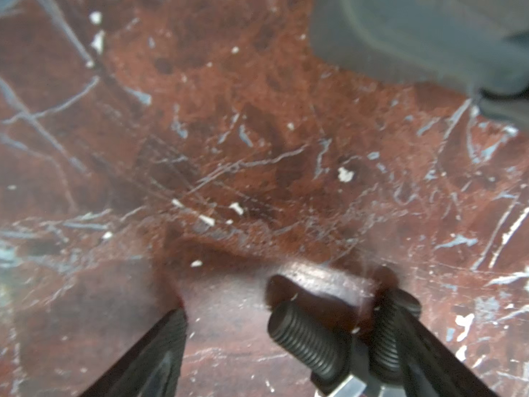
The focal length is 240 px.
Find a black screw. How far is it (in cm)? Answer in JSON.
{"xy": [296, 331], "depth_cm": 9.1}
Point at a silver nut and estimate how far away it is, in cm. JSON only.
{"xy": [347, 389], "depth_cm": 9.2}
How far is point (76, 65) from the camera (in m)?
0.07
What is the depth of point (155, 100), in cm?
7.5
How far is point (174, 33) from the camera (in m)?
0.07
